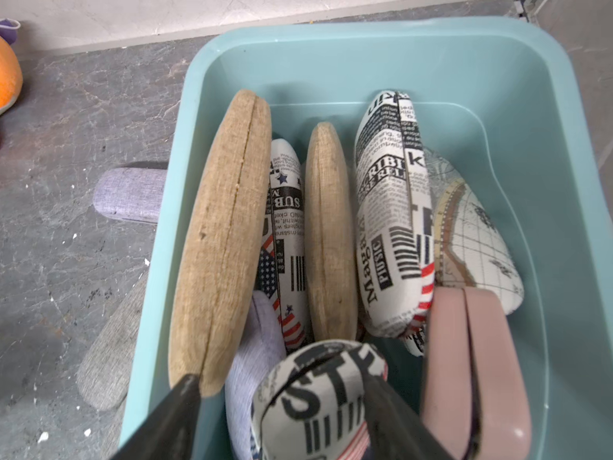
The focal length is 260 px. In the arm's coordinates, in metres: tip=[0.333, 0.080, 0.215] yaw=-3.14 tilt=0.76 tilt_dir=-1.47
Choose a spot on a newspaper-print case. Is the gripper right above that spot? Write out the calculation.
Newspaper-print case: pixel (313, 407)
Spot straight below the gripper: (287, 386)
Gap right in the picture ~ 0.009 m
Gap up in the picture ~ -0.006 m
Picture right, in the arm's axes = (cos(yaw), sin(yaw)) = (cos(-3.14), sin(-3.14)) = (-1.000, -0.002)
Picture up, in the arm's axes = (-sin(yaw), cos(yaw)) = (0.002, -1.000)
Move = gap right * picture right + gap up * picture up = 0.009 * (-1.000, -0.002) + (-0.006) * (0.002, -1.000) = (-0.009, 0.006) m
New position = tip + move = (0.333, 0.080) + (-0.009, 0.006) = (0.324, 0.086) m
Distance to move = sqrt((-0.009)**2 + 0.006**2) = 0.011 m
Lined up (within 0.02 m)? 0.011 < 0.02, so yes
